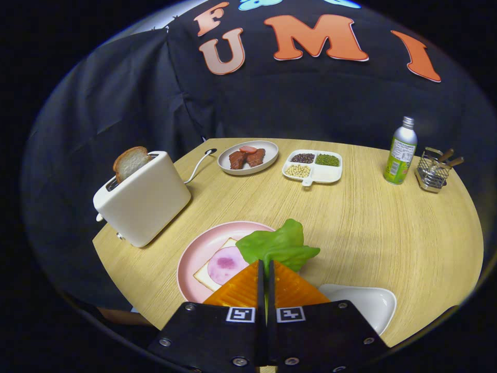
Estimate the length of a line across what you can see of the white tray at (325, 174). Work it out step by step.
Physical size ≈ 15.7 cm
Opposite edges: (283, 166), (342, 170)
Size in pixels = sqrt((342 - 283)^2 + (170 - 166)^2) = 59 px
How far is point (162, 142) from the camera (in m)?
0.904
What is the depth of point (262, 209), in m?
0.365
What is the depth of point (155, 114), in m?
0.777
